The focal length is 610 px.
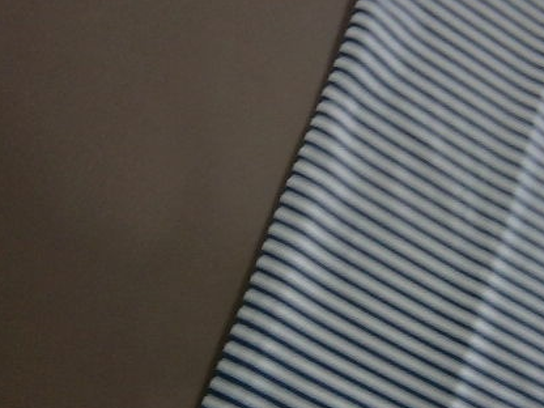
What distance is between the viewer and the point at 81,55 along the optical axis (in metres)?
0.258

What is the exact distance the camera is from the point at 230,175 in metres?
0.261

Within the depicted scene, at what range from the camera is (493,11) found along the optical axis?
12.57 inches

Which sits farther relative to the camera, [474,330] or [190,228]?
[474,330]

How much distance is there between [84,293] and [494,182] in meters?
0.198

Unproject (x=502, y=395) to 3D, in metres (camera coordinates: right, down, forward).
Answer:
(0.108, 0.090, 0.274)

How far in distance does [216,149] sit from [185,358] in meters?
0.087

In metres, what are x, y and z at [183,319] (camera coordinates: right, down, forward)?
(-0.035, 0.046, 0.245)

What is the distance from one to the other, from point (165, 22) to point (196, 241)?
9.5 centimetres

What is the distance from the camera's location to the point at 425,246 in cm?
27.9

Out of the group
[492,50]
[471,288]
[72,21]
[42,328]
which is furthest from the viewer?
[492,50]

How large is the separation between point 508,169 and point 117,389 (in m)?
0.211

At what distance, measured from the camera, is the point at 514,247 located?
291 millimetres

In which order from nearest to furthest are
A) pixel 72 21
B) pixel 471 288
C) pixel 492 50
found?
pixel 72 21, pixel 471 288, pixel 492 50

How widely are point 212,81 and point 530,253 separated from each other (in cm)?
17.4

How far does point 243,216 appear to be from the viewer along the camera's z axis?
10.21 inches

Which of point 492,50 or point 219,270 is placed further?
point 492,50

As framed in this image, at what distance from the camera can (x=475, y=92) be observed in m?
0.308

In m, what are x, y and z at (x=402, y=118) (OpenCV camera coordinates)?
(0.063, -0.042, 0.293)

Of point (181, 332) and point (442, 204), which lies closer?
point (181, 332)

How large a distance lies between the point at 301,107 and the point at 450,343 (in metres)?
0.128

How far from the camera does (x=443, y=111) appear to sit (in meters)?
0.301

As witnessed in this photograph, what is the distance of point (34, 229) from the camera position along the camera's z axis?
0.241m
